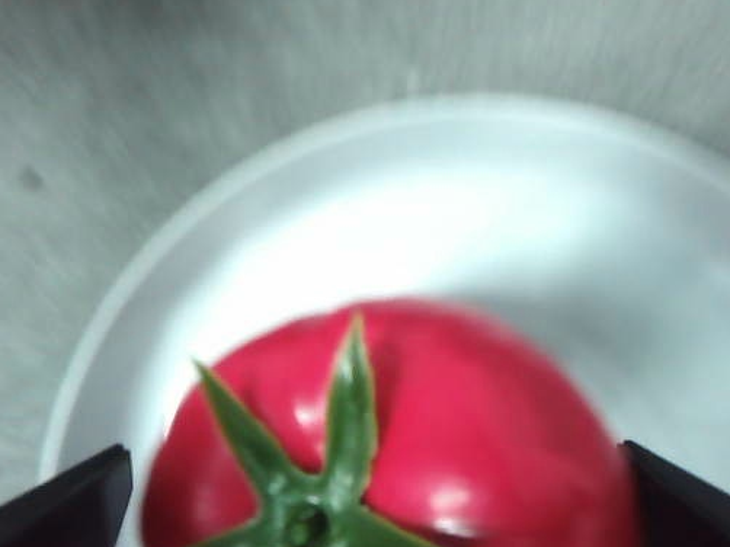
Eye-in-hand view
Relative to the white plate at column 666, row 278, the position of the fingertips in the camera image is lower.
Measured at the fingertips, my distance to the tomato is 42 millimeters.
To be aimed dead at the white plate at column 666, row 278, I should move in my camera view up.
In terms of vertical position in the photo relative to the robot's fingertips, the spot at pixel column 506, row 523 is further down.
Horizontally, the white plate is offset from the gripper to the right.
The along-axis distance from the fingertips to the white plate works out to 39 millimeters.
